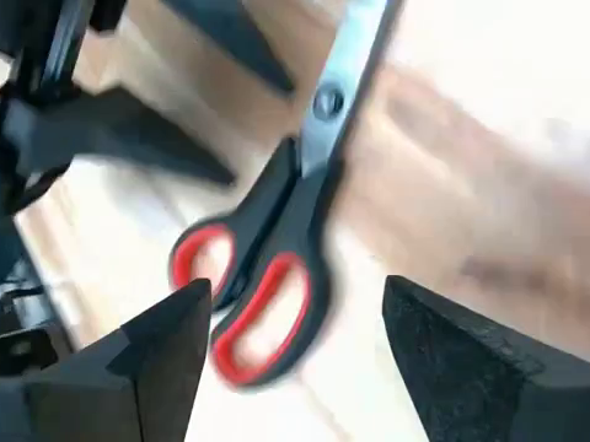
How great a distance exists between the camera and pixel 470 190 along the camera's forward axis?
0.12 m

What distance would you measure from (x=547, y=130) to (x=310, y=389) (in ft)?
0.39

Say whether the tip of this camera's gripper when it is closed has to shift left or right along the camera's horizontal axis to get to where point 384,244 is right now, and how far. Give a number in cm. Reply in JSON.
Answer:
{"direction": "right", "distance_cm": 2.9}

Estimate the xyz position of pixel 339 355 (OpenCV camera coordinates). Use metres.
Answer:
(0.016, 0.049, 0.147)

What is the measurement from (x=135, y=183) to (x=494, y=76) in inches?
7.05

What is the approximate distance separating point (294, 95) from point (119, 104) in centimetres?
7.0

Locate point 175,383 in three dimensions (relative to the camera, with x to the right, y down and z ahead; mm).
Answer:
(-23, 30, 72)

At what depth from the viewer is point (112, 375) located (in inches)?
2.15

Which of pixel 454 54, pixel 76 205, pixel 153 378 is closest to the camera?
pixel 153 378

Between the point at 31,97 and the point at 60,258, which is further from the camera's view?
the point at 60,258

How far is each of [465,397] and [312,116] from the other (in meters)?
0.10

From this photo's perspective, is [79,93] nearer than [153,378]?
No

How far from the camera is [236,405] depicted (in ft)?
0.59

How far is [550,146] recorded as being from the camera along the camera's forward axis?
0.11 metres

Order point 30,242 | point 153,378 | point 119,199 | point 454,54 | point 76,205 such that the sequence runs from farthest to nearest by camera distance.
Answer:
point 30,242
point 76,205
point 119,199
point 454,54
point 153,378

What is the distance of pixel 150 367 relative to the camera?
0.06m

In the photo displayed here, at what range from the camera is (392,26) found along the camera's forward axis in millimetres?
130

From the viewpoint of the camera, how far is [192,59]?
186 mm

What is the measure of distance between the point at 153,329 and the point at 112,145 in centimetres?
10.5

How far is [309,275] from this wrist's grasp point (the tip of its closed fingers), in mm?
33

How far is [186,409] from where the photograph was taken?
0.08 meters

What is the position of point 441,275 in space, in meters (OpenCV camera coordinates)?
(0.044, 0.017, 0.126)

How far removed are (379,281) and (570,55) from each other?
0.264 feet

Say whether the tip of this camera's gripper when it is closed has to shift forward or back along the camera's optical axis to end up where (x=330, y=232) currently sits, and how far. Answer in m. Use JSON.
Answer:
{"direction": "forward", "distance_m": 0.038}

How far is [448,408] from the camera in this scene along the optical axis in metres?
0.08

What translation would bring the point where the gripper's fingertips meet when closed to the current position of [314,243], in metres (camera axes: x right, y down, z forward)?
(0.006, -0.011, 0.035)

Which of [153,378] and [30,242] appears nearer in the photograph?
[153,378]
